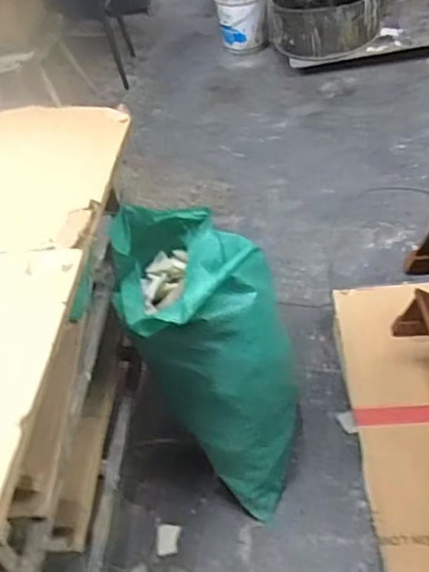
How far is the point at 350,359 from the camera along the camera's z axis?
1689 millimetres

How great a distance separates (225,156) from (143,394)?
141.0cm

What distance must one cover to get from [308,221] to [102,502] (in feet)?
4.481

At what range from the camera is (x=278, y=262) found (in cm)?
220.4

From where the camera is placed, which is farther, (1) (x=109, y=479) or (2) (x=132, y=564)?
(2) (x=132, y=564)

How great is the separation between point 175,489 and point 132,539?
167 mm

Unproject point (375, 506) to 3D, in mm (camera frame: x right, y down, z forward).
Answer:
(387, 527, 1452)

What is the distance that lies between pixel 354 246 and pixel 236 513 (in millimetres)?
1064

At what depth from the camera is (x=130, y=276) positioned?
143.7cm

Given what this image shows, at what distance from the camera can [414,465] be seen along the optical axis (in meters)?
1.509

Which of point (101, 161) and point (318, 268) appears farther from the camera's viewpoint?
point (318, 268)

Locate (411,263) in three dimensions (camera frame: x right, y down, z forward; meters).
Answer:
(0.474, -0.057, 1.418)

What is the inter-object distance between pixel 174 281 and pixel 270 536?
2.289 ft

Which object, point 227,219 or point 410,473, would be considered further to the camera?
point 227,219

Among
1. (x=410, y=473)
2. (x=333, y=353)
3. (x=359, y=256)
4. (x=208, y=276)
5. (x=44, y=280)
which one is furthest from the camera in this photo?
(x=359, y=256)

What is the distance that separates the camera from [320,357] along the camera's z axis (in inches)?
74.00

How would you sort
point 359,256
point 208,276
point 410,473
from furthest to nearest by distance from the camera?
1. point 359,256
2. point 410,473
3. point 208,276

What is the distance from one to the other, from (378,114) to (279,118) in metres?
0.470

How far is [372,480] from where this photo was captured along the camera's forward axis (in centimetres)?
149.7

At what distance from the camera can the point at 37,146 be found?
129.0cm

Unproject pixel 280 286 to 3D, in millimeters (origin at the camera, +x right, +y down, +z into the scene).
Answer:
(235, -4, 2100)

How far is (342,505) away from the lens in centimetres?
155.5

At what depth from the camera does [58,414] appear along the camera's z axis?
1121 mm
